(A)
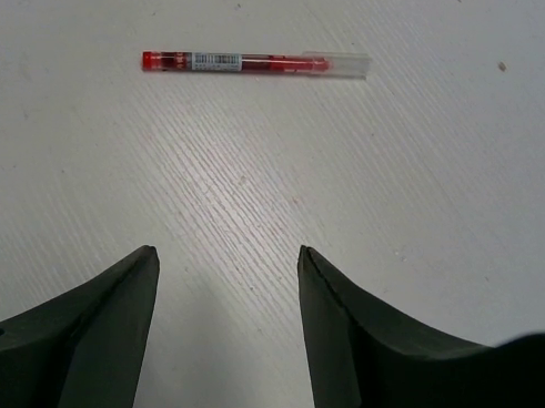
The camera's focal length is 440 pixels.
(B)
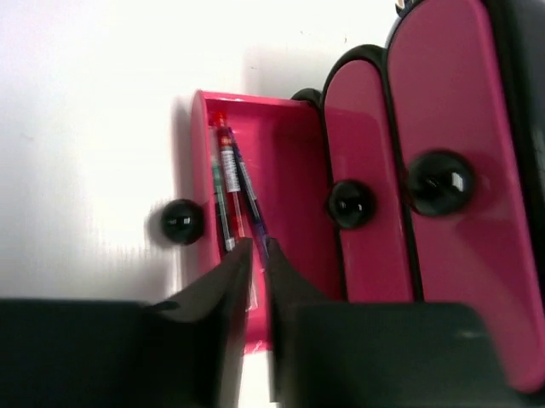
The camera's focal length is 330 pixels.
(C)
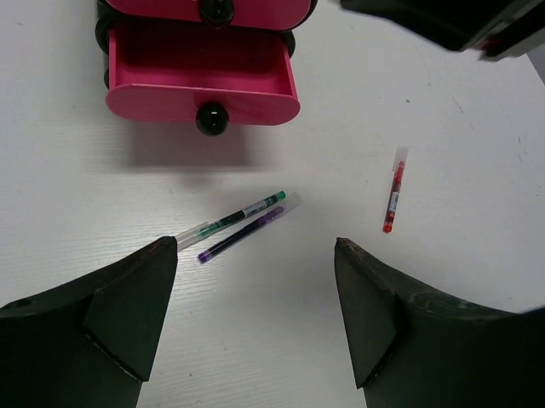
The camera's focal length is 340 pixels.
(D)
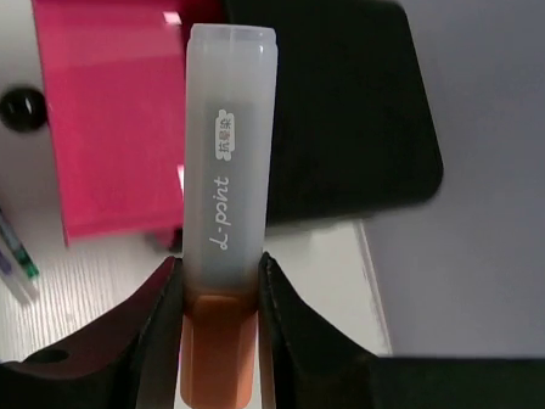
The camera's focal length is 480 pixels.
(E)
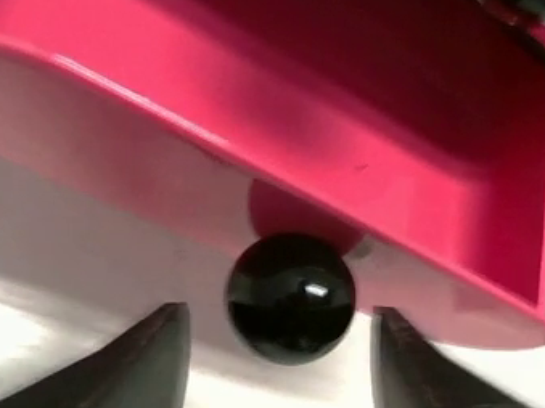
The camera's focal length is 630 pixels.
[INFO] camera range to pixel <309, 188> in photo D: 32 cm.
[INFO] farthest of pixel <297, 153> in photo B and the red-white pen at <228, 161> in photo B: Pixel <297, 153> in photo B.
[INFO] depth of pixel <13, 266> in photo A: 22 cm.
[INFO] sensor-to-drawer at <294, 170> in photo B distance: 28 cm.
